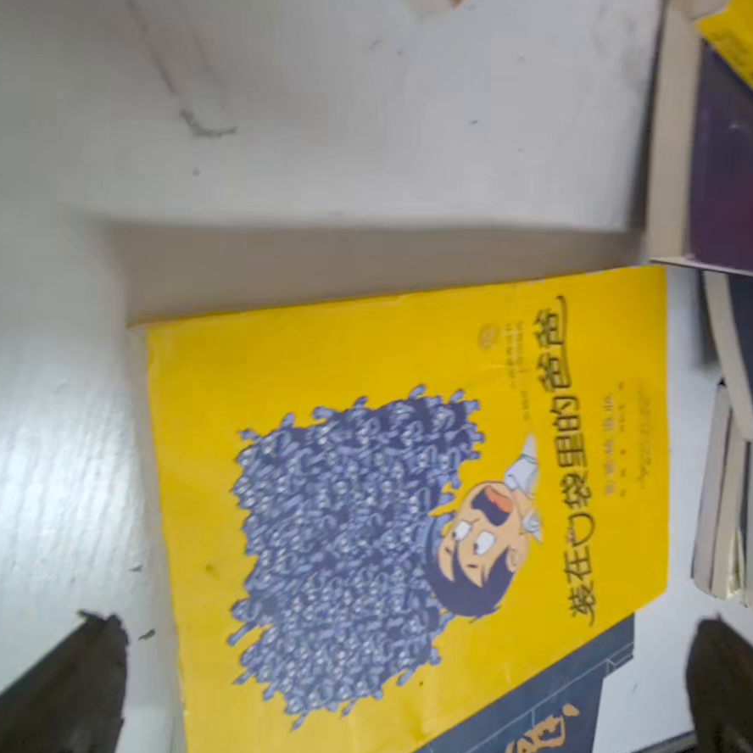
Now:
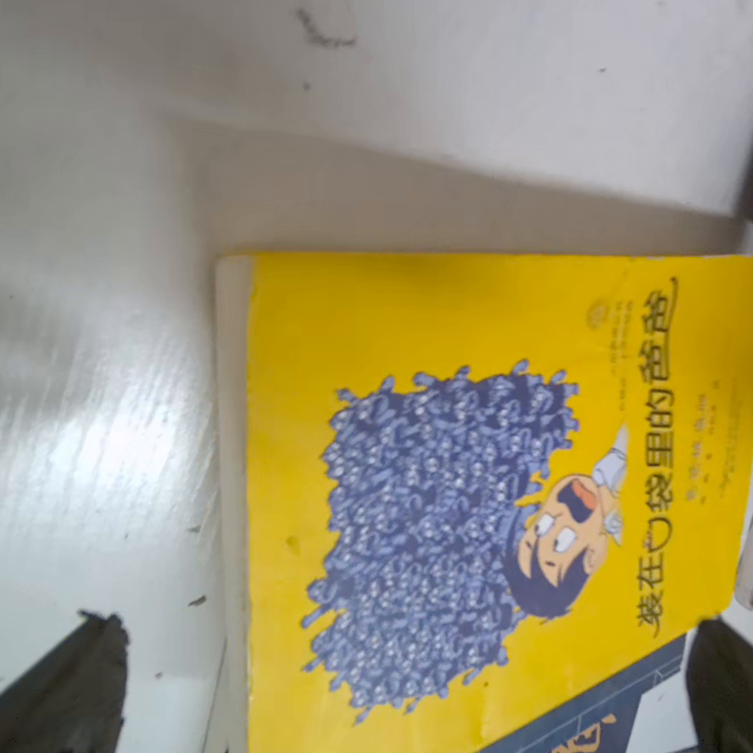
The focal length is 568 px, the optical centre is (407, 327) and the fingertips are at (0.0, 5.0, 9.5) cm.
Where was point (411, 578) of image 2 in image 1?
[333, 591]
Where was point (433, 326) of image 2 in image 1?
[326, 366]
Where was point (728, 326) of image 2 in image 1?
[624, 332]
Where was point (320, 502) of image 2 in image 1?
[234, 531]
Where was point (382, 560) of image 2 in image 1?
[301, 578]
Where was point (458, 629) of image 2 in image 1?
[386, 634]
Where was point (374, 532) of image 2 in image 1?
[291, 553]
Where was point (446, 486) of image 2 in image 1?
[357, 505]
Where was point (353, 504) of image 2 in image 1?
[267, 529]
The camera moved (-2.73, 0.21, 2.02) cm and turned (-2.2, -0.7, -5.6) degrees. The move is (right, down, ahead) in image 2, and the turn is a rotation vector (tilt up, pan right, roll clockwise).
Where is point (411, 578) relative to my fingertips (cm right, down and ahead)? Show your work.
In image 1: (333, 591)
Lens distortion: small
Corrected for the turn = (333, 591) rotated by (2.2, 0.7, 5.6) degrees = (317, 557)
Parallax in x = 317 − 411 = -94 px
Pixels from centre = 317 − 407 = -90 px
Depth = (focal length × move right − pixels from centre × move ahead) / parallax = (568 × (-2.73) − (-90) × 2.02) / (-94) = (-1550.64 − (-181.8)) / (-94) = -1368.84 / (-94) = 14.6 cm
Right of the camera ≈ 0.1 cm
Down from the camera ≈ 6.1 cm
From the fingertips = (right, down, depth) − fingertips = (0.1, 6.1, 14.6) − (0.0, 5.0, 9.5) = (0.1, 1.1, 5.1) cm
Would closing now pinch that exact spot? no
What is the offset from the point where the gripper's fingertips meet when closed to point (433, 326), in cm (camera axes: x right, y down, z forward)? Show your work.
In image 1: (326, 366)
Lens distortion: small
Corrected for the turn = (326, 366) rotated by (2.2, 0.7, 5.6) degrees = (331, 336)
Parallax in x = 331 − 433 = -102 px
Pixels from centre = 331 − 407 = -76 px
Depth = (focal length × move right − pixels from centre × move ahead) / parallax = (568 × (-2.73) − (-76) × 2.02) / (-102) = (-1550.64 − (-153.52)) / (-102) = -1397.12 / (-102) = 13.7 cm
Right of the camera = (x − centre x) × depth / focal length = (433 − 407) × 13.7 / 568 = 0.6 cm
Down from the camera = (y − centre y) × depth / focal length = (326 − 327) × 13.7 / 568 = 0.0 cm
From the fingertips = (right, down, depth) − fingertips = (0.6, 0.0, 13.7) − (0.0, 5.0, 9.5) = (0.6, -5.0, 4.2) cm
Would closing now pinch that exact spot? no
